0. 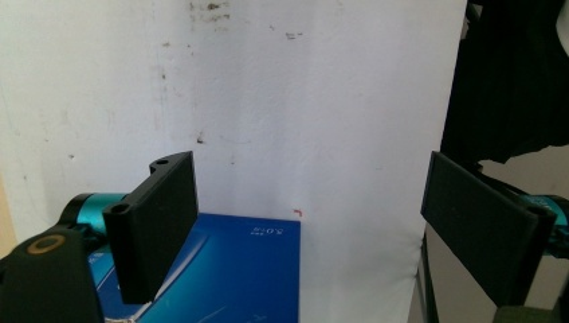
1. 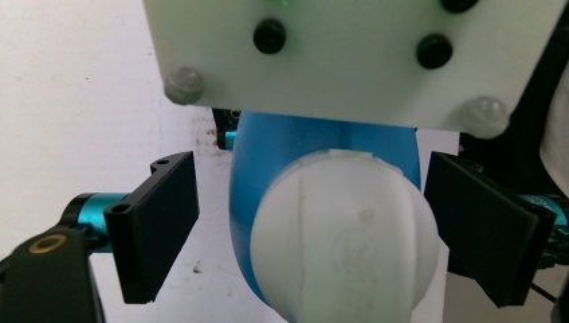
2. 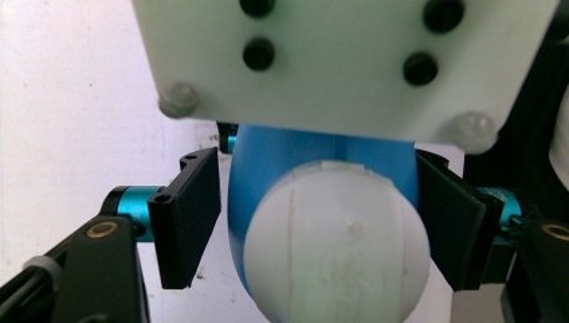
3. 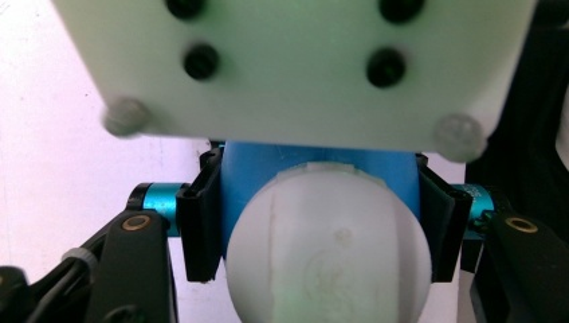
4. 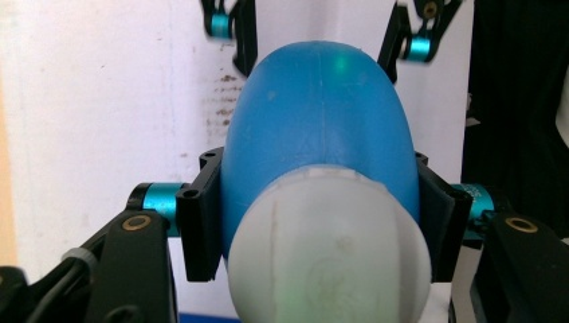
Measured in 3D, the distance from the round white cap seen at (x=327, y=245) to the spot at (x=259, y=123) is 0.042 meters.
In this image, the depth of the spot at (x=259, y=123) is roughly 0.084 meters.
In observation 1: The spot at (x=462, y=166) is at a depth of 0.089 meters.
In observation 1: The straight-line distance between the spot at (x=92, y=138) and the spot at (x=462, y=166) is 0.333 meters.
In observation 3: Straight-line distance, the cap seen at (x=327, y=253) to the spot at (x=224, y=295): 0.287 meters.
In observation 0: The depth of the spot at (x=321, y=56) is 0.290 meters.
